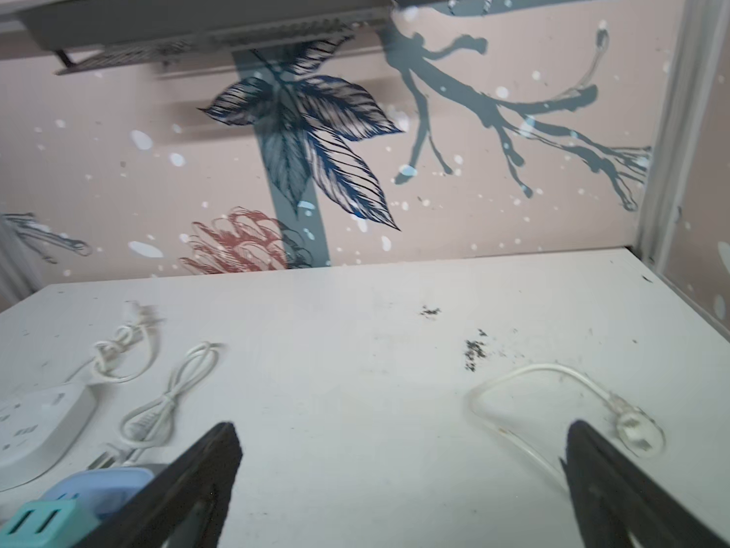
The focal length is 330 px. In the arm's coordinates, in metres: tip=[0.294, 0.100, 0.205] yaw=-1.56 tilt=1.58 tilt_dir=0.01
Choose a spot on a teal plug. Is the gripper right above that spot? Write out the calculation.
Teal plug: pixel (47, 524)
Spot straight below the gripper: below the image
Error right in the image ≈ -0.239 m
Error up in the image ≈ 0.056 m
Image right, in the arm's axes = (cos(yaw), sin(yaw)) = (cos(-1.56), sin(-1.56)) = (0.011, -1.000)
Image up, in the arm's axes = (-sin(yaw), cos(yaw)) = (1.000, 0.011)
Move = error right × image right + error up × image up = -0.239 × (0.011, -1.000) + 0.056 × (1.000, 0.011) = (0.053, 0.240) m
Target = tip + move = (0.294, 0.100) + (0.053, 0.240) = (0.347, 0.340) m
Length of the move = √(0.053² + 0.240²) = 0.246 m
Lined up (within 0.02 m)? 0.246 ≥ 0.02, so no
